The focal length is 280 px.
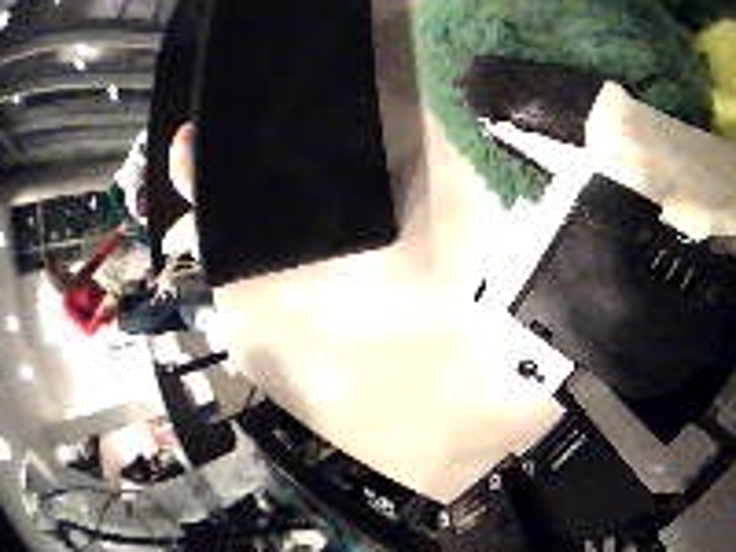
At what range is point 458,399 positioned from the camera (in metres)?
0.206

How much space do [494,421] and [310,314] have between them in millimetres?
226

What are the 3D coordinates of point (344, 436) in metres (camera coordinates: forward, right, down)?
(0.355, -0.040, 0.214)

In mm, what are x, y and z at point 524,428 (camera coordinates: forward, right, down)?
(169, 107, 116)

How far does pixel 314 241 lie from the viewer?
160 millimetres

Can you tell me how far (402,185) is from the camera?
0.652ft

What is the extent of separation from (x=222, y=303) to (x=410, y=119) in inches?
22.80

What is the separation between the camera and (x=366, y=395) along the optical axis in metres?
0.292

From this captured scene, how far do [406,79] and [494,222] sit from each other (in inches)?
5.08

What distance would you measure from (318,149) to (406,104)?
0.260 feet

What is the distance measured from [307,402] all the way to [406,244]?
31.4cm

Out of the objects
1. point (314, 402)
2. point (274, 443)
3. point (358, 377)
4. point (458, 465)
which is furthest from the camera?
point (274, 443)

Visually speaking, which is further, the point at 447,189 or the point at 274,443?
the point at 274,443

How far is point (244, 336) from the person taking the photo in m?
0.539

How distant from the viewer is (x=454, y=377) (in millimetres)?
204

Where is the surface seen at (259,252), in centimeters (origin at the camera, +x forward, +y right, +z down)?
(13.7, -5.4, -1.1)

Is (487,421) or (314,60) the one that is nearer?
(314,60)

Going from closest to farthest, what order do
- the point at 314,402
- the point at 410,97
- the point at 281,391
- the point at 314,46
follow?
the point at 314,46, the point at 410,97, the point at 314,402, the point at 281,391

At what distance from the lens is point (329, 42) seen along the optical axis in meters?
0.157

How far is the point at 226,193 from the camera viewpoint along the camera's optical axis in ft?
0.400

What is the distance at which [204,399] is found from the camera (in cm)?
636.9

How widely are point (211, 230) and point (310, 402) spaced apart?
34.3 cm

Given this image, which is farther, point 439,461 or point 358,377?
point 358,377
